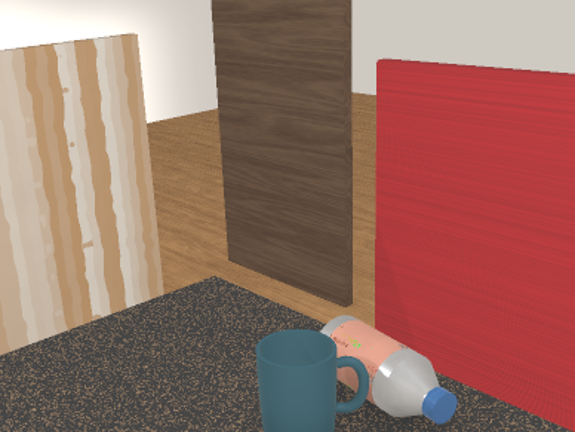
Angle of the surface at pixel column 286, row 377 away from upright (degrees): 1
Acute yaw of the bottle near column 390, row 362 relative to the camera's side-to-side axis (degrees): 55
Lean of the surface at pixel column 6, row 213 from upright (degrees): 0
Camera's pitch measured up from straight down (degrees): 71
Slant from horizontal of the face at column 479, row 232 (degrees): 90
